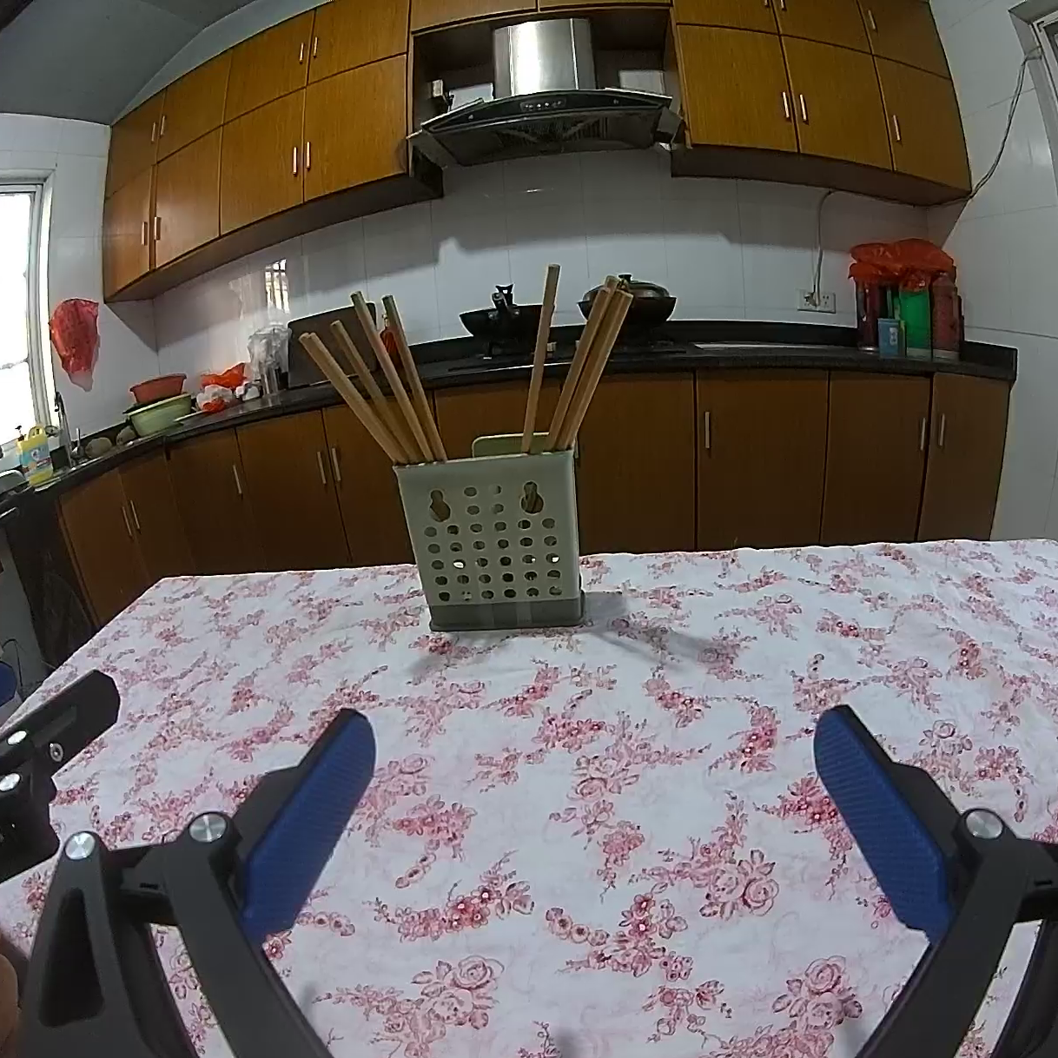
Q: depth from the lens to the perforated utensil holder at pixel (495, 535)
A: 39.6 cm.
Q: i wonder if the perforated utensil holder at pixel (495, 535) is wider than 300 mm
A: No.
